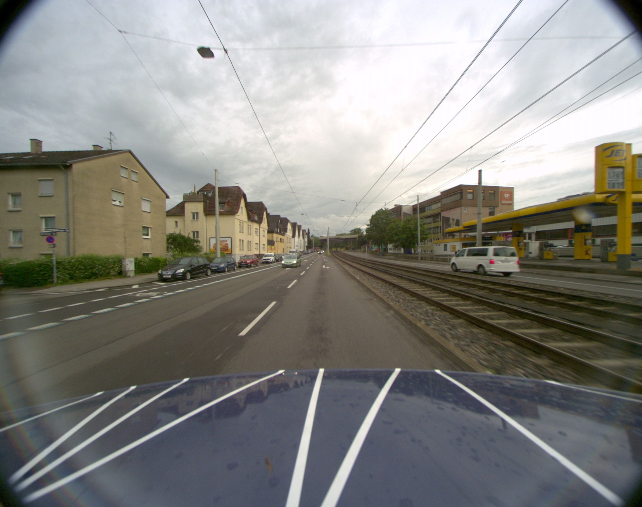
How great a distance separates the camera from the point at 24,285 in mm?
12334

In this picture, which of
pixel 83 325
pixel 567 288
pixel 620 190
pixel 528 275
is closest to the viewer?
pixel 83 325

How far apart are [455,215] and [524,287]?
50.1 m

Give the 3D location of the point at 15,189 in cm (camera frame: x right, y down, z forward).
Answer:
(-2256, -490, 1660)

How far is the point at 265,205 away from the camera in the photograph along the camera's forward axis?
53.3 m

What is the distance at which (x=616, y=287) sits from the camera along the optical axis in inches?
429

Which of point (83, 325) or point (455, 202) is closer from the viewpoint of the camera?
point (83, 325)

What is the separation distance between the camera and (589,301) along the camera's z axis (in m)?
7.28

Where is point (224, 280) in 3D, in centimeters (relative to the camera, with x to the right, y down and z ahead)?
(-663, 165, 1532)

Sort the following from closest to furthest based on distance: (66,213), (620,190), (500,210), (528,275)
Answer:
(528,275) < (620,190) < (66,213) < (500,210)

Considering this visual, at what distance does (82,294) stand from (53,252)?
32.6 ft

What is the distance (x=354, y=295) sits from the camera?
8753 mm

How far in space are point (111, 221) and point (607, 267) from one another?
39.6 meters

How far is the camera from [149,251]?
75.6 ft

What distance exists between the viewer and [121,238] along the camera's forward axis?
65.9ft

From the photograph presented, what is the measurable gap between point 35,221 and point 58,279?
8490 mm

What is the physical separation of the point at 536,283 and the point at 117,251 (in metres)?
30.2

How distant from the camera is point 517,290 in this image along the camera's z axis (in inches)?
369

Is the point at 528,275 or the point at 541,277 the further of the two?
the point at 541,277

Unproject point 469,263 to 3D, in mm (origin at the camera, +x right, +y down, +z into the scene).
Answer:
(10528, 542, 16124)

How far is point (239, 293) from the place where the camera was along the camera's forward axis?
10142 mm

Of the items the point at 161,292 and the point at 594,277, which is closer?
the point at 161,292

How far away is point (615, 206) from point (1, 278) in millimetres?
38184
